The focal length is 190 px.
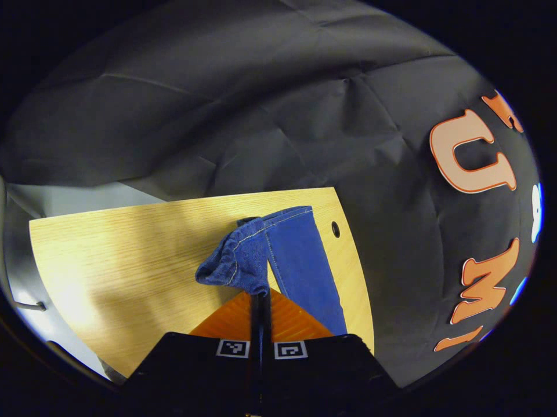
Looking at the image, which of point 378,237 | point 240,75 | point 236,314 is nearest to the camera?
point 236,314

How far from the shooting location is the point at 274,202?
1.226 feet

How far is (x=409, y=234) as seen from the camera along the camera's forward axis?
1.762ft

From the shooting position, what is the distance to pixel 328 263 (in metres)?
0.446

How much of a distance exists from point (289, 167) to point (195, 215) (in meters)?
0.585

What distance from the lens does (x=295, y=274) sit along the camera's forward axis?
1.077ft

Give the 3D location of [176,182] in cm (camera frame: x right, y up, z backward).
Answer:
(-54.3, 16.3, -88.3)

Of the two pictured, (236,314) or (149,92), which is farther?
(149,92)

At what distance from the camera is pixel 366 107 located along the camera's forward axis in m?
0.504

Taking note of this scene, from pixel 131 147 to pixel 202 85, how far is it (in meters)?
0.372

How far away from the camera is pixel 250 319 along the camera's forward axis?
0.090m

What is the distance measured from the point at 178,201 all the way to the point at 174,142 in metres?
0.555

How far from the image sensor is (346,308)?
47.0 cm

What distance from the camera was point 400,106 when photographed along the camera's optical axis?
1.420 ft

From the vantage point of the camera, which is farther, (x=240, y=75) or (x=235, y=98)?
(x=235, y=98)

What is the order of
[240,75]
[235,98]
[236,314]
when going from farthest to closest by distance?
[235,98] > [240,75] > [236,314]

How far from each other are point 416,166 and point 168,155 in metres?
0.980

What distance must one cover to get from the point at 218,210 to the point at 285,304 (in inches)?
7.37

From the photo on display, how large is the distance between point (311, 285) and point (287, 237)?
5.24 inches

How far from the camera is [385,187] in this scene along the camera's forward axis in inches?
23.32

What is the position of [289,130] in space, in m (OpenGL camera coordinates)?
(0.048, 0.344, -0.658)

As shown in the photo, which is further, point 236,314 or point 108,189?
point 108,189

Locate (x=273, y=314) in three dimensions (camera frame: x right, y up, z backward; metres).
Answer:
(-0.002, -0.074, -0.096)
